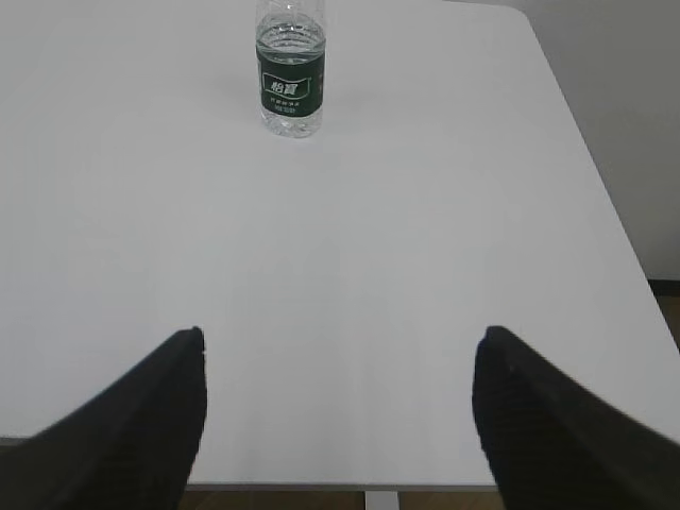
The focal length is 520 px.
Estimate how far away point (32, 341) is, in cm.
34.7
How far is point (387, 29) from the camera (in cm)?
63.7
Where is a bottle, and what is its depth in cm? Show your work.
Location: (291, 75)
Edge pixels: (258, 69), (324, 69)
Apparent span = 324 - 258 = 66 px
Real span: about 5.7 cm
Distance from the camera = focal length * real span / apparent span = 520 * 5.7 / 66 = 44.9 cm
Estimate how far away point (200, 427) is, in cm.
11.4
